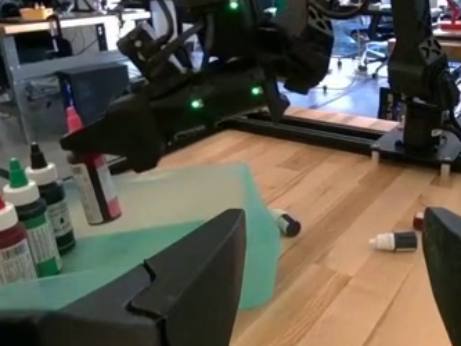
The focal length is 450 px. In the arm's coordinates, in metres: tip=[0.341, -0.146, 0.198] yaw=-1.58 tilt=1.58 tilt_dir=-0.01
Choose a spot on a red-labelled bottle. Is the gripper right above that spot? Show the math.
Red-labelled bottle: at (6, 251)
Going straight down, the gripper lands: below the image
Offset right in the image ~ -0.239 m
Offset up in the image ~ 0.216 m
Image right, in the arm's axes = (cos(yaw), sin(yaw)) = (cos(-1.58), sin(-1.58)) = (-0.009, -1.000)
Image up, in the arm's axes = (-sin(yaw), cos(yaw)) = (1.000, -0.009)
Move = offset right * image right + offset up * image up = -0.239 * (-0.009, -1.000) + 0.216 * (1.000, -0.009) = (0.218, 0.237) m
Goal = tip + move = (0.341, -0.146) + (0.218, 0.237) = (0.559, 0.091) m
Length of the move = sqrt(0.218**2 + 0.237**2) = 0.322 m
Lined up (within 0.02 m)? 0.322 >= 0.02, so no
